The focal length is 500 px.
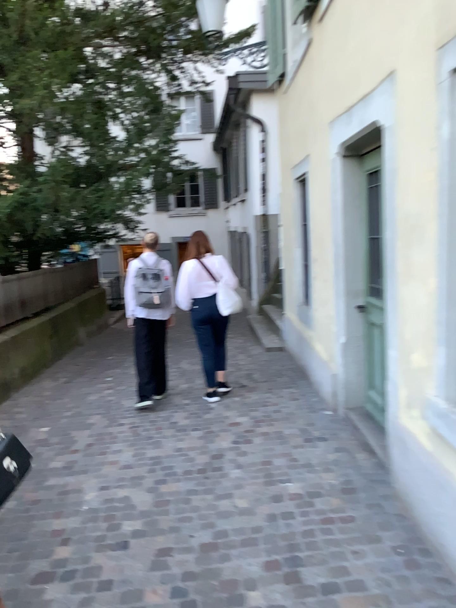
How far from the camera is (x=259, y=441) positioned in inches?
150

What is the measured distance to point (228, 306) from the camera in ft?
15.8

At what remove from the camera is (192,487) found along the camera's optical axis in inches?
125

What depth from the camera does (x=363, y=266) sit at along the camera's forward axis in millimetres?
3852

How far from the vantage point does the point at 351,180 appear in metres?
3.73

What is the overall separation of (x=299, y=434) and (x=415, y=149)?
234 centimetres

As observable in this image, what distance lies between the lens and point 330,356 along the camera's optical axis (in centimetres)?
447

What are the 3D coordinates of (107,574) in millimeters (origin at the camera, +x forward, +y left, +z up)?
(2367, 565, -1304)

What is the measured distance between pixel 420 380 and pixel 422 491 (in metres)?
0.53

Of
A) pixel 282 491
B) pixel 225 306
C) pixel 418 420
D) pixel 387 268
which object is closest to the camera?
pixel 418 420

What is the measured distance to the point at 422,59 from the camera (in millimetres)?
2240

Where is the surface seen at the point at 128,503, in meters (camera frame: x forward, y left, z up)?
(3.03, 0.59, -1.24)

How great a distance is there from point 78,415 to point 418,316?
11.4 ft

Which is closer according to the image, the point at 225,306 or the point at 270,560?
the point at 270,560

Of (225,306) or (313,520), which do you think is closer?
(313,520)

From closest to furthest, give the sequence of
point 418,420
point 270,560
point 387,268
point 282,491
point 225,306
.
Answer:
point 270,560
point 418,420
point 282,491
point 387,268
point 225,306

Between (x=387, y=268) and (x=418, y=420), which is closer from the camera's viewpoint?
(x=418, y=420)

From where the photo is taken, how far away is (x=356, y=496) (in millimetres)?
2850

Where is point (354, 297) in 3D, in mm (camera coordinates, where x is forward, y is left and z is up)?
(3916, -987, 3)

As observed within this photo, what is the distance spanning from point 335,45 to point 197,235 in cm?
204

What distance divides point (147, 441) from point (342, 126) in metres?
2.81

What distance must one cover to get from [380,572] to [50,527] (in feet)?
5.87

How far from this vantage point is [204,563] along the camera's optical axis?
7.84ft
